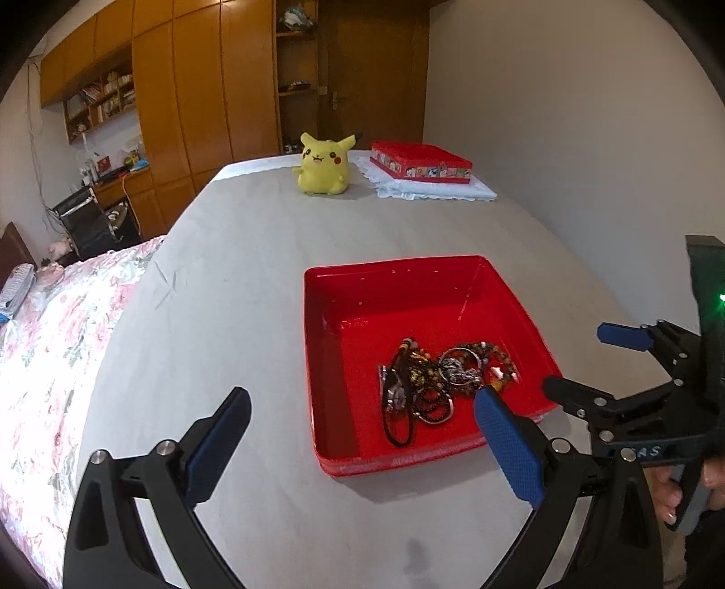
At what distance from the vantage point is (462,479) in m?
0.220

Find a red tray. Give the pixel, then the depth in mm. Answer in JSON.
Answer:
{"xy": [327, 363], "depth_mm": 318}

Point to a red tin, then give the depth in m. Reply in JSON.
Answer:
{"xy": [419, 162], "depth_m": 0.649}

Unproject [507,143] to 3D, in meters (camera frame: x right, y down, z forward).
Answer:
(0.841, -0.961, 1.257)

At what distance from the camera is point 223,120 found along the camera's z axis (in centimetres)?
146.2

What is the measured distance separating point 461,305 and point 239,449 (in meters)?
0.341

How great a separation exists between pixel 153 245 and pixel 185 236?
0.906 metres

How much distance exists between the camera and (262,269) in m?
0.435

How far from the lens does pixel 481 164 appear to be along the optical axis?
157.3cm

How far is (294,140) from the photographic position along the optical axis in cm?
193.6

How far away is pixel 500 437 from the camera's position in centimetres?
8.6

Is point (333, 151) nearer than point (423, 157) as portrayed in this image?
Yes

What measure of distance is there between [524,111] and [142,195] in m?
2.768

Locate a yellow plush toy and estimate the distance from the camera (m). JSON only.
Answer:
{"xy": [325, 162], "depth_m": 0.568}

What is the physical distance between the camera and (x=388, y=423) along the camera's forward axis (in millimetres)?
266

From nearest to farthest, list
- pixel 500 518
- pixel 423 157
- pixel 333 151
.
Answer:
pixel 500 518 < pixel 333 151 < pixel 423 157

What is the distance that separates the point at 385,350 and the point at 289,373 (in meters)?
0.117

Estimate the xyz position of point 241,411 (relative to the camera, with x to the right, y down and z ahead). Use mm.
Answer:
(-49, 41, 99)

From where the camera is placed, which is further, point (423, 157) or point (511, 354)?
point (423, 157)

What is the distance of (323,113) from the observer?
6.757ft

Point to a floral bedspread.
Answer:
(44, 339)
